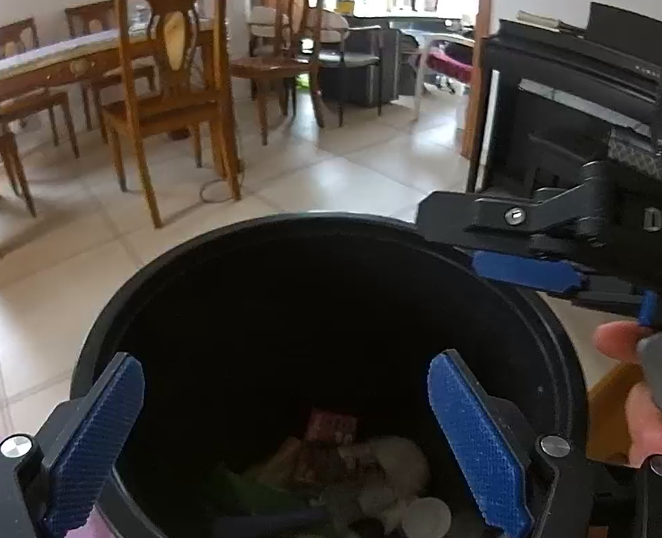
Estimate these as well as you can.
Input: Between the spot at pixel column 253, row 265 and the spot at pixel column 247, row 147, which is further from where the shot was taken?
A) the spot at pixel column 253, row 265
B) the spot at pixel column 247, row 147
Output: B) the spot at pixel column 247, row 147
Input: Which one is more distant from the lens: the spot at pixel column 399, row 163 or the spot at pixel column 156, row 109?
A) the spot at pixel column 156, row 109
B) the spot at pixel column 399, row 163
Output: B) the spot at pixel column 399, row 163
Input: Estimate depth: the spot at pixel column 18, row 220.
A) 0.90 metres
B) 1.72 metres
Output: B) 1.72 metres
